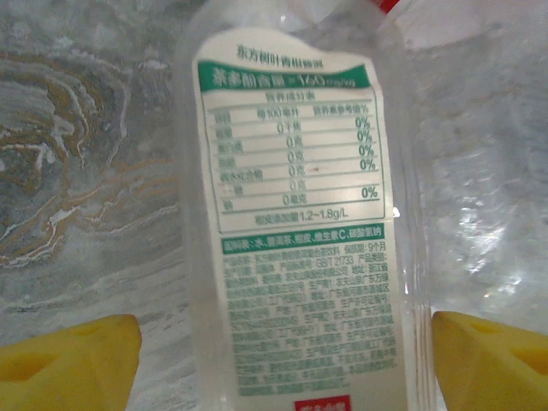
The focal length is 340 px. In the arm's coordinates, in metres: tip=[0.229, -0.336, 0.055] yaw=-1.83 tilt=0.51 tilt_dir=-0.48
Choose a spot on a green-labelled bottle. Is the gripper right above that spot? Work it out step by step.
Green-labelled bottle: pixel (295, 214)
Where the gripper would land: (282, 332)
Error right in the picture ≈ 0.001 m
Error up in the picture ≈ 0.032 m
Picture right, in the arm's axes = (cos(yaw), sin(yaw)) = (cos(-1.83), sin(-1.83)) = (-0.256, -0.967)
Picture up, in the arm's axes = (-sin(yaw), cos(yaw)) = (0.967, -0.256)
Move = error right × picture right + error up × picture up = 0.001 × (-0.256, -0.967) + 0.032 × (0.967, -0.256) = (0.031, -0.009) m
Goal = tip + move = (0.229, -0.336) + (0.031, -0.009) = (0.260, -0.345) m
Length of the move = √(0.031² + (-0.009)²) = 0.032 m
Lined up (within 0.02 m)? 0.032 ≥ 0.02, so no
